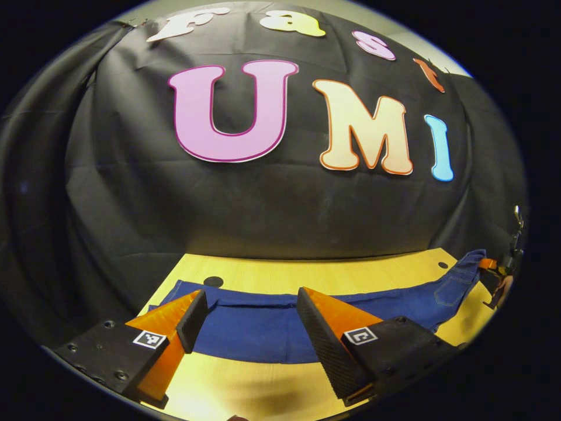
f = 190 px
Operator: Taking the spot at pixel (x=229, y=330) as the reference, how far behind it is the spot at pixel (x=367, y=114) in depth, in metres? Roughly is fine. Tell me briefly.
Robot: 0.09 meters farther.
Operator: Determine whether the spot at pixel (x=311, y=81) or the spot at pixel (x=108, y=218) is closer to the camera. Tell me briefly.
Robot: Closer: the spot at pixel (x=311, y=81)
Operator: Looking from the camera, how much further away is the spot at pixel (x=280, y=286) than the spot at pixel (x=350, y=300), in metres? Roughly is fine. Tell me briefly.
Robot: Estimated 0.07 meters.
